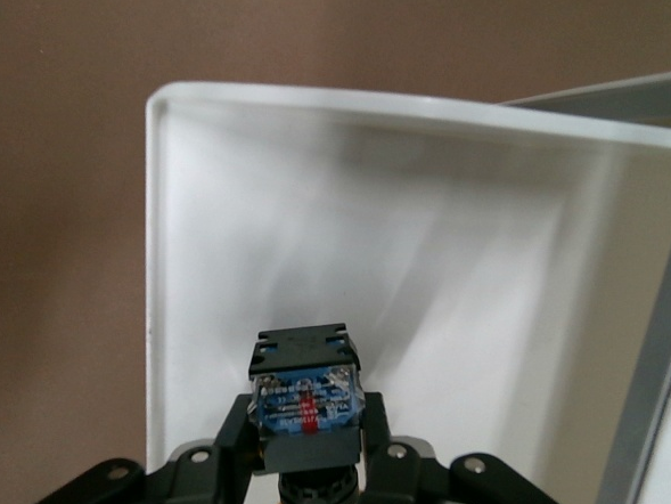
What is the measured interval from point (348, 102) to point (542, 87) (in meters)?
0.358

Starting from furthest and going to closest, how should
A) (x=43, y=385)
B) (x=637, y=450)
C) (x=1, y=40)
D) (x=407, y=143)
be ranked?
(x=43, y=385), (x=1, y=40), (x=407, y=143), (x=637, y=450)

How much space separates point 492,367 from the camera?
0.668ft

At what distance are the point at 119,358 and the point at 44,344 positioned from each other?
0.060 m

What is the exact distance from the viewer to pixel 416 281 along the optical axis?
19.6 centimetres

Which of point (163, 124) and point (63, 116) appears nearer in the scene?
point (163, 124)

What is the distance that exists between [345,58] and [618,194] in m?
0.255

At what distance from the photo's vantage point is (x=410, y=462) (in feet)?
0.366

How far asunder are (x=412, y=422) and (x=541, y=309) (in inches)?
3.20

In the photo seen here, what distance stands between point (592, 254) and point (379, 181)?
0.301 feet

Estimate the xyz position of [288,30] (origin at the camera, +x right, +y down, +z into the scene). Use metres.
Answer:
(-0.036, -0.173, 0.343)

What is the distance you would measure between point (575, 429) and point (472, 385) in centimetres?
4.6

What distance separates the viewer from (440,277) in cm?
19.5

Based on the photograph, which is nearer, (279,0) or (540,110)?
(540,110)

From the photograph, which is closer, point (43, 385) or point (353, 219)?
point (353, 219)

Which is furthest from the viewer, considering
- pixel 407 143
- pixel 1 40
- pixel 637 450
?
pixel 1 40

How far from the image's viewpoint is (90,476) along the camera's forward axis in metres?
0.107

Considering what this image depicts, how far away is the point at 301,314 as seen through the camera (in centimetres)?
19.1

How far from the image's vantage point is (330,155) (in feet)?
0.542

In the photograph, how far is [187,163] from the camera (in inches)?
5.56

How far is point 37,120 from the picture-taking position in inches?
12.93

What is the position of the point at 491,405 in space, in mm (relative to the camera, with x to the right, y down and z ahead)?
(74, 73, 208)

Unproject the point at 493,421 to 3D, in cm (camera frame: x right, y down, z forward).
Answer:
(7.6, 8.1, 20.9)
